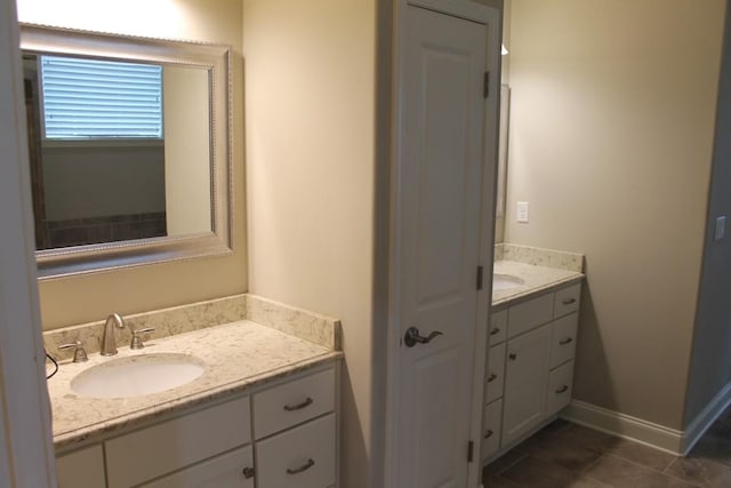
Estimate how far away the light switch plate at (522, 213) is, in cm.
351.4
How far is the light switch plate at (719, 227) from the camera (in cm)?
301.4
